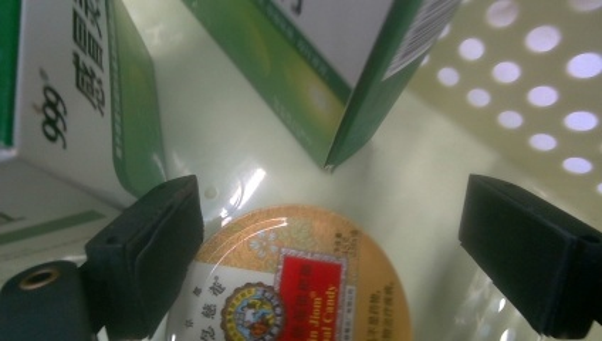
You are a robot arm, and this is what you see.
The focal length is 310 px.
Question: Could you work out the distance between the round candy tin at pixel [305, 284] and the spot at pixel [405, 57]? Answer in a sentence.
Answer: They're about 2.6 inches apart.

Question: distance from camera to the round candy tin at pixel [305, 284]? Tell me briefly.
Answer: 3.6 inches, roughly.

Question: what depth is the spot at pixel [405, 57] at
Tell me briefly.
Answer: Approximately 2.8 inches.

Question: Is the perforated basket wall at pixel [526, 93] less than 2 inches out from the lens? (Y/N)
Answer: N.

